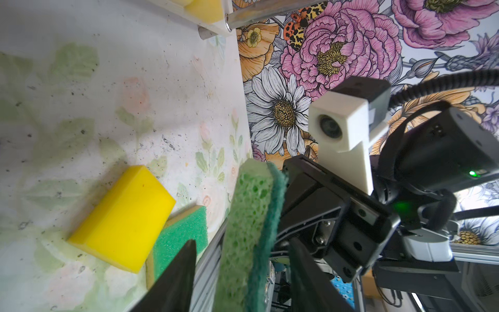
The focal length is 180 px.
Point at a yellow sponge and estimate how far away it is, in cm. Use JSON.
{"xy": [118, 232], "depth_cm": 17.0}
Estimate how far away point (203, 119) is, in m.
0.368
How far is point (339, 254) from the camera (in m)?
0.152
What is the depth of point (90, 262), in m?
0.169
